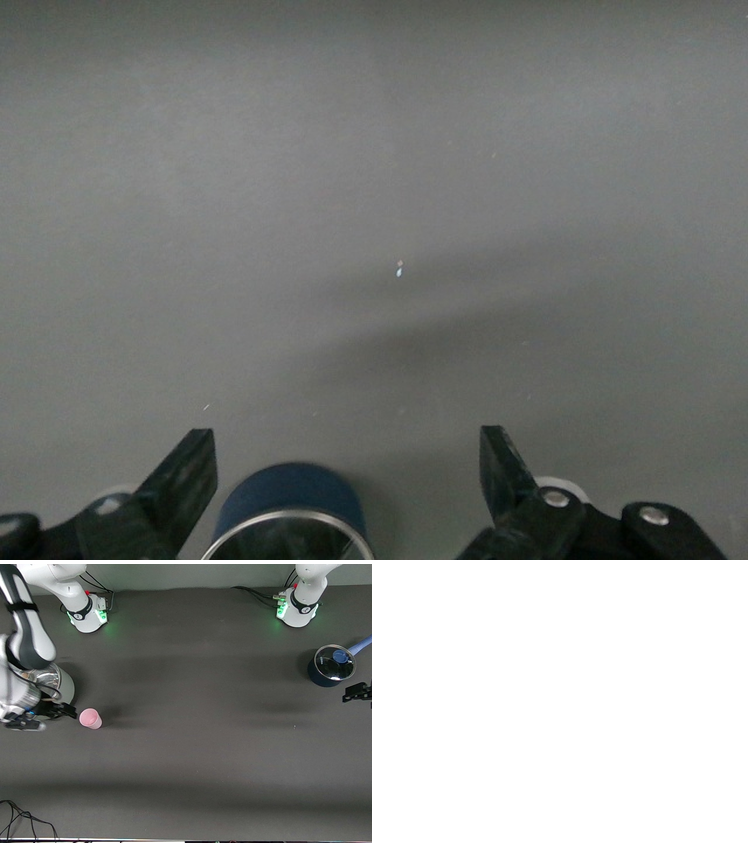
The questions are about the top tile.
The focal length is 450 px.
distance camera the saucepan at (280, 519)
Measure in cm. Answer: 41.4
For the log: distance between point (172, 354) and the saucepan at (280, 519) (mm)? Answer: 188
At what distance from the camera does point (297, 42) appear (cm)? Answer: 40.3
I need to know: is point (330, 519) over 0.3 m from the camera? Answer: yes
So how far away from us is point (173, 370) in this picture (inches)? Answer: 17.5
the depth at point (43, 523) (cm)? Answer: 45.5
